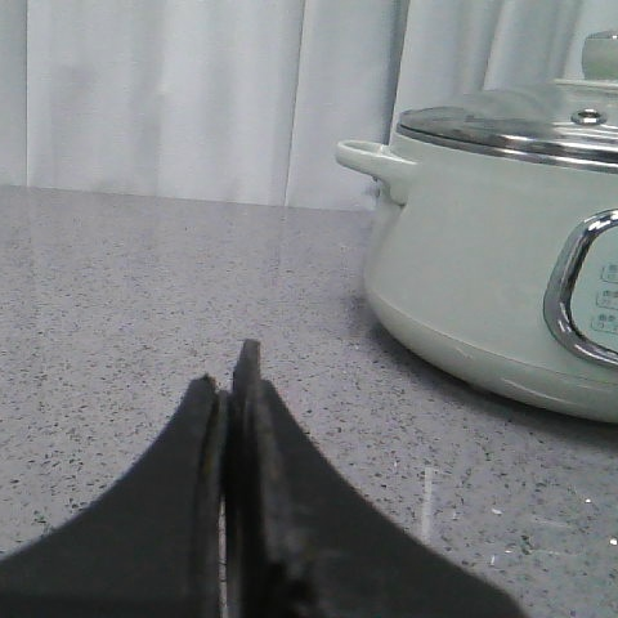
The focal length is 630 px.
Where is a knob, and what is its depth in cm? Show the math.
Position in the image: (613, 54)
Edge pixels: (615, 31), (615, 80)
Span in pixels = 80 - 31 = 49 px
Actual span ~ 2.7 cm
Distance from the camera = focal length * actual span / span in pixels = 630 * 2.7 / 49 = 34.7 cm
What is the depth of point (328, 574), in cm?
5.9
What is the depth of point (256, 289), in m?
0.494
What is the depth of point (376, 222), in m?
0.401
